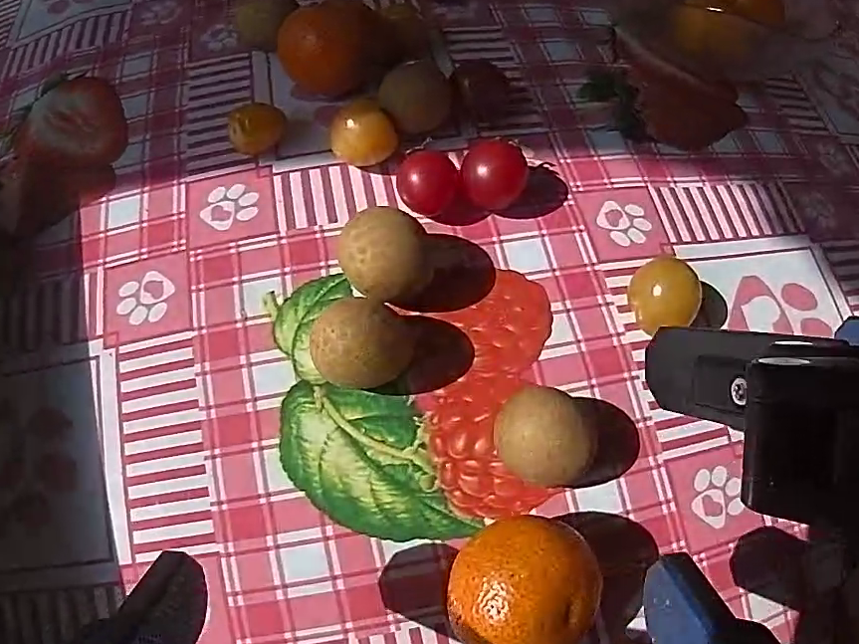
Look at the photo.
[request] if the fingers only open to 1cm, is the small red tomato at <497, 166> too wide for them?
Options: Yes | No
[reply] Yes
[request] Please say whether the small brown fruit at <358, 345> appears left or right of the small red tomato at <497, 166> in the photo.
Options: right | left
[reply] left
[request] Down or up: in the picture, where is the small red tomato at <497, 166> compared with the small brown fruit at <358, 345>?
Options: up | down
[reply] up
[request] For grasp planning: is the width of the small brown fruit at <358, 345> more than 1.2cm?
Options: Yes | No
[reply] Yes
